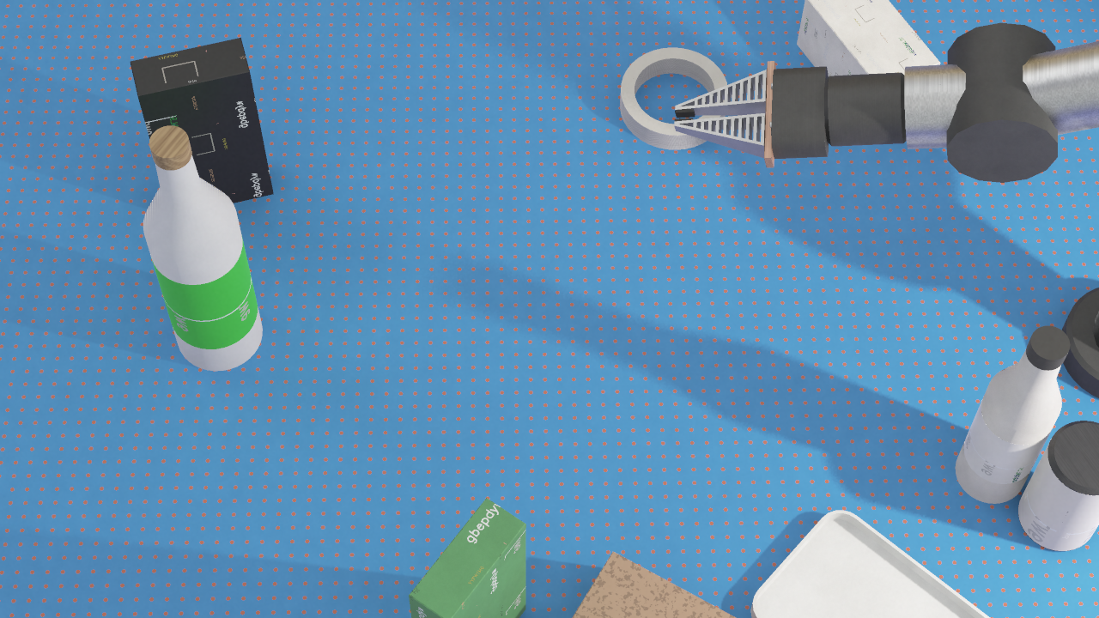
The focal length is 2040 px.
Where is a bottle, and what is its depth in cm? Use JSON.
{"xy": [200, 260], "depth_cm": 163.9}
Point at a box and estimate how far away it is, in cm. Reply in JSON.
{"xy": [209, 113], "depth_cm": 176.0}
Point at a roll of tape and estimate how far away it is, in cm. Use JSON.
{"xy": [658, 67], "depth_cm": 195.3}
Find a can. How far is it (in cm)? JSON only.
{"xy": [1064, 490], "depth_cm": 163.1}
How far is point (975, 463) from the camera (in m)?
1.705
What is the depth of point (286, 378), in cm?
179.6
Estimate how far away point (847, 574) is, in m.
1.708
